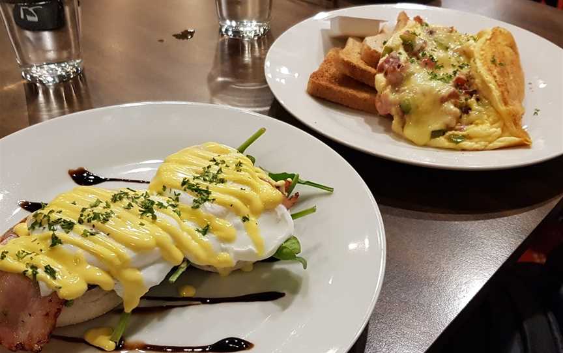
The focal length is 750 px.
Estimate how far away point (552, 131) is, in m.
0.712
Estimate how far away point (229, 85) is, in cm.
81.1
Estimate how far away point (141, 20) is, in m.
0.927
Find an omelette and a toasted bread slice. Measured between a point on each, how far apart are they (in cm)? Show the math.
Omelette: pixel (451, 86), depth: about 72.9 cm
Toasted bread slice: pixel (340, 86), depth: about 75.6 cm
Gap across the image: about 10.6 cm
Depth gap = 75.6 - 72.9 = 2.7 cm
Total distance = sqrt(gap across the image^2 + depth gap^2) = sqrt(10.6^2 + 2.7^2) = 10.9 cm
